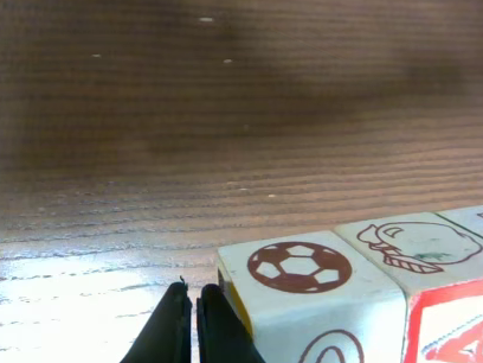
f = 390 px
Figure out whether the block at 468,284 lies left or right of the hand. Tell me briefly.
From the hand's current position, the block at 468,284 is to the right.
